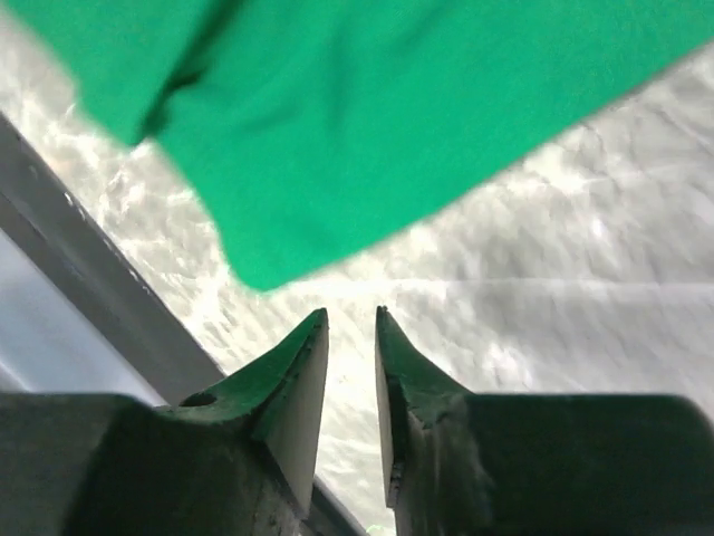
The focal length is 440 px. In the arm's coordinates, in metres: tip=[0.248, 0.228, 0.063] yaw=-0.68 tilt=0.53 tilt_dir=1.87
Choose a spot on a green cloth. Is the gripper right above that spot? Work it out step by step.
Green cloth: pixel (324, 123)
Going straight down, the gripper lands at: (406, 250)
Error right in the picture ≈ -0.034 m
Error up in the picture ≈ 0.050 m
Picture right, in the arm's axes = (cos(yaw), sin(yaw)) = (cos(-0.68), sin(-0.68)) = (0.778, -0.629)
Picture up, in the arm's axes = (-sin(yaw), cos(yaw)) = (0.629, 0.778)
Move = error right × picture right + error up × picture up = -0.034 × (0.778, -0.629) + 0.050 × (0.629, 0.778) = (0.005, 0.060) m
New position = tip + move = (0.248, 0.228) + (0.005, 0.060) = (0.253, 0.288) m
Distance to move = √(0.005² + 0.060²) = 0.060 m
Lined up (within 0.02 m)? 0.060 ≥ 0.02, so no
